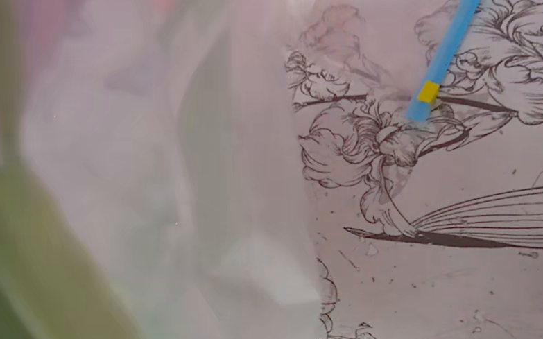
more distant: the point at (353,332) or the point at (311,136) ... The point at (311,136)
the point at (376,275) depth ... 276 mm
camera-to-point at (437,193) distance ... 283 mm
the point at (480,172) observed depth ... 278 mm
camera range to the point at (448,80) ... 316 mm
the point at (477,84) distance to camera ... 305 mm
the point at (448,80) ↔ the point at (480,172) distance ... 68 mm
